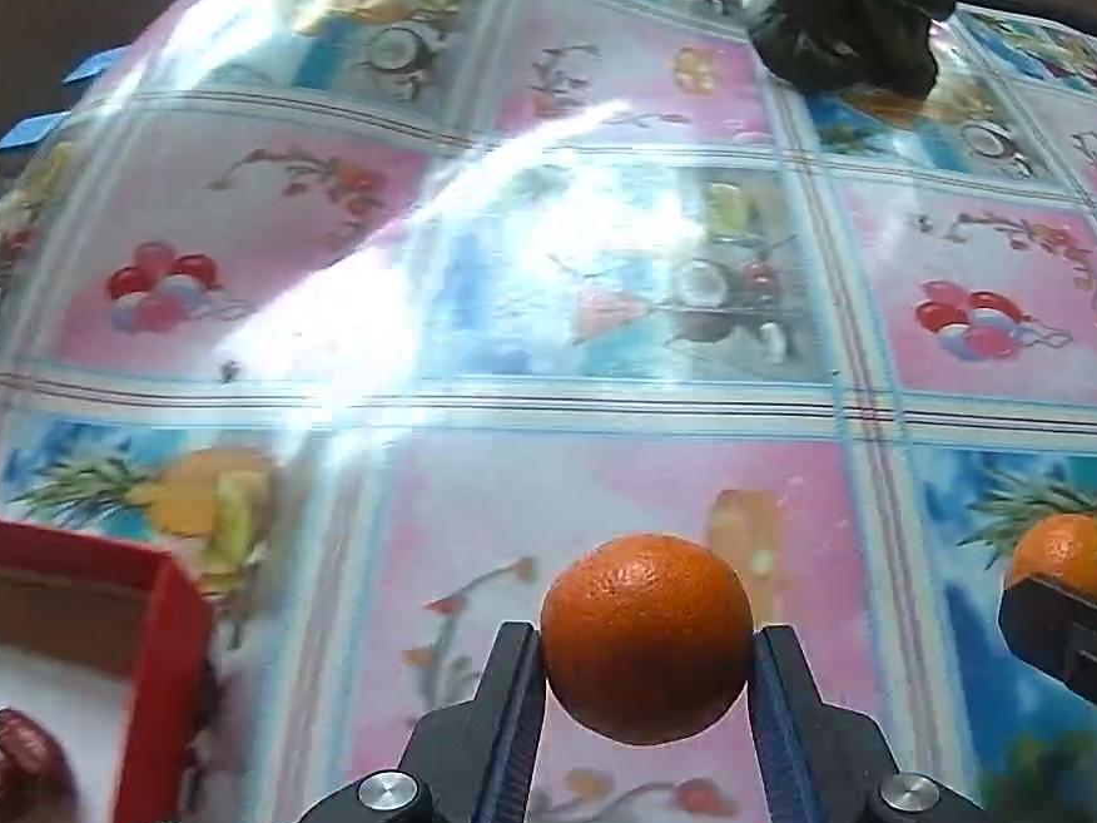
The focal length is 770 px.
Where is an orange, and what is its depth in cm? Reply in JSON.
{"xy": [649, 618], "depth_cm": 11.0}
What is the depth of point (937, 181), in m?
0.32
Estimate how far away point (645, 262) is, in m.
0.27
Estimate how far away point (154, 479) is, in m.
0.20
